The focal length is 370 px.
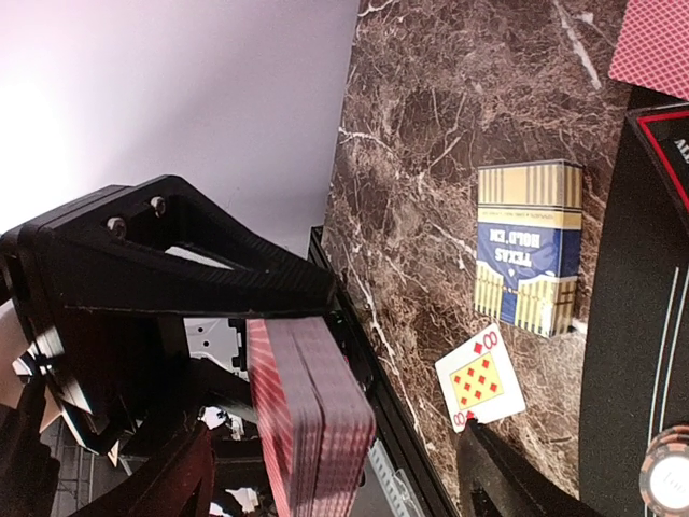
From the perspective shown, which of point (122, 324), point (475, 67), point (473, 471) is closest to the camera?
point (473, 471)

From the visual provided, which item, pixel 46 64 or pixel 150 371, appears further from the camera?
pixel 46 64

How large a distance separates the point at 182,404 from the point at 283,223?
0.485m

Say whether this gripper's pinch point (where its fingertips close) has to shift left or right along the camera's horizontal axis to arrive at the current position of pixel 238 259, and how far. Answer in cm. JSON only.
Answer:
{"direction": "left", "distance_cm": 3.1}

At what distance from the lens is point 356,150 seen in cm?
43.8

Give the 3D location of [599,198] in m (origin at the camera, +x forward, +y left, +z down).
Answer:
(0.150, -0.132, -0.030)

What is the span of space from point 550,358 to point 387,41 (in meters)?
0.337

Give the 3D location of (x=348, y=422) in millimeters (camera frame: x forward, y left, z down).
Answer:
(66, -3, 31)

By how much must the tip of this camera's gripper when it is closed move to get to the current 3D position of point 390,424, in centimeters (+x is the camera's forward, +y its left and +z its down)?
(28.3, -6.1, 13.1)

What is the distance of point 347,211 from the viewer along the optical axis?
0.481 meters

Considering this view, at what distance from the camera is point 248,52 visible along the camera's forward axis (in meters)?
0.437

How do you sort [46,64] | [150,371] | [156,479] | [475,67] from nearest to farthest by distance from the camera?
[156,479] → [150,371] → [475,67] → [46,64]

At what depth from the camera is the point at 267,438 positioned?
0.108 m

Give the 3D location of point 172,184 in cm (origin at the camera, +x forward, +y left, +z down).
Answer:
(12.1, 5.8, -2.7)

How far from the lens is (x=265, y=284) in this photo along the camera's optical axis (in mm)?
92

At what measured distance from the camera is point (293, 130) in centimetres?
52.1

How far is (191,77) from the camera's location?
1.419ft

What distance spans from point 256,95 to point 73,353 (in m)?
0.462

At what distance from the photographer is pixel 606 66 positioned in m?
0.131

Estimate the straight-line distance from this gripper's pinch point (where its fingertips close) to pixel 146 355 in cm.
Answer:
8.9

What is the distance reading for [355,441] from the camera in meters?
0.068

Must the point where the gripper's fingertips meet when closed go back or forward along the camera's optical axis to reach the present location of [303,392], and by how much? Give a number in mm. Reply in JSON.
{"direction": "back", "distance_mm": 23}

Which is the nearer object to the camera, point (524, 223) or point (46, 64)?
point (524, 223)

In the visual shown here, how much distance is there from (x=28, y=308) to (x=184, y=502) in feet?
0.245

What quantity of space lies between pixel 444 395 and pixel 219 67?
473 mm

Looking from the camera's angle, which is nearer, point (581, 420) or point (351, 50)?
point (581, 420)
